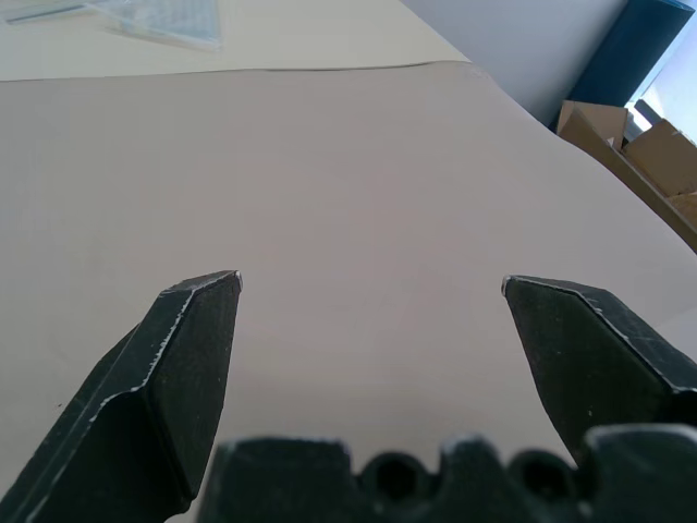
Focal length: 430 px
Roughly how far is the surface at [562, 317] from the surface at [75, 19] in the actual scene in centimetres? Just the number.
39.9

i need the depth for the surface at [384, 81]
(in centimetres) Just the number.
38.5

What is the distance between the surface at [606, 324] and the surface at [133, 352], measured point to point in centimetres? Just the number.
7.3

So how far away from us is the surface at [606, 324] in this picture in centimetres? Just the number.
6.9

Which is the more distant of the surface at [75, 19] and the surface at [133, 352]?
surface at [75, 19]

